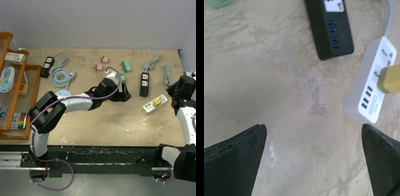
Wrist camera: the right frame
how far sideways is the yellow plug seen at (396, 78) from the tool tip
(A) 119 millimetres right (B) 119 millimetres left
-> A
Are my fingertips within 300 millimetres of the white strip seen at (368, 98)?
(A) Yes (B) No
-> A
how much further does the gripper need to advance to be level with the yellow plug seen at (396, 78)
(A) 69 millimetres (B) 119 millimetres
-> B
